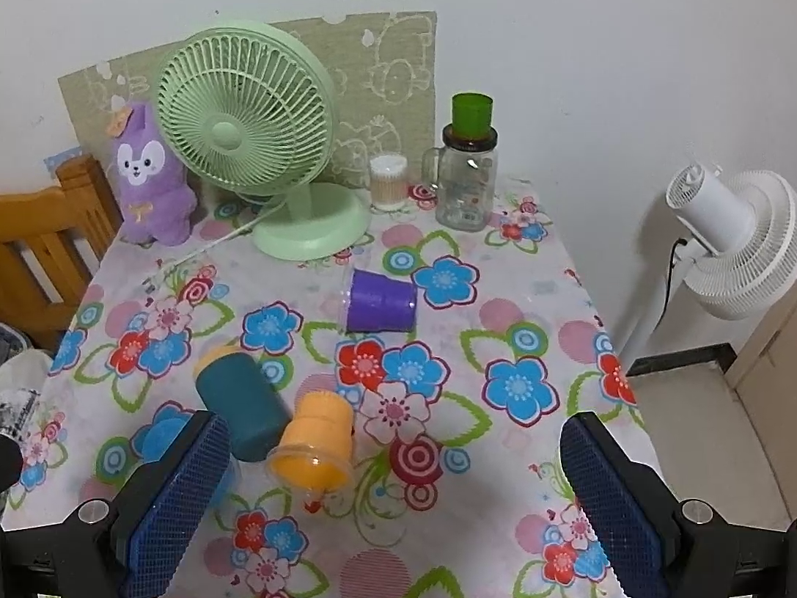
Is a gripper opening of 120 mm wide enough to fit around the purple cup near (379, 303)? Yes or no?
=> yes
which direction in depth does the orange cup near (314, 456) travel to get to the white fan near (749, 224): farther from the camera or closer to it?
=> farther
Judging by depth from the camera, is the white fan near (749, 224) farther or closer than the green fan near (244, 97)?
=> farther
